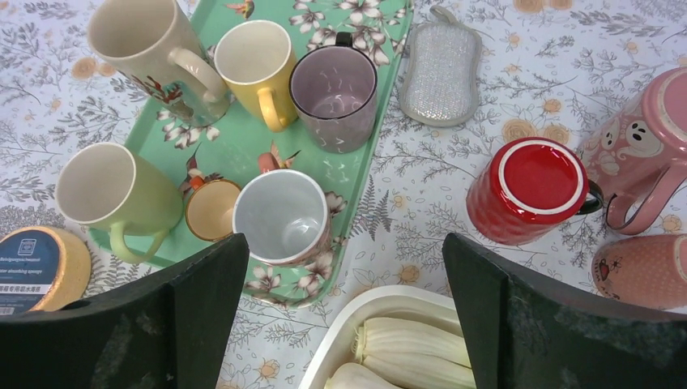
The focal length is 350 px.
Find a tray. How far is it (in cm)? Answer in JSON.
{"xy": [218, 149], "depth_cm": 43.9}
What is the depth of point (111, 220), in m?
0.311
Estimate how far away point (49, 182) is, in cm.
45.5
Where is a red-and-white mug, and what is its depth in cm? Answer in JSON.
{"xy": [528, 192], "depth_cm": 29.9}
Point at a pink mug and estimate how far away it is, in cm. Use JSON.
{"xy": [637, 265], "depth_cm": 29.4}
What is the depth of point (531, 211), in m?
0.293
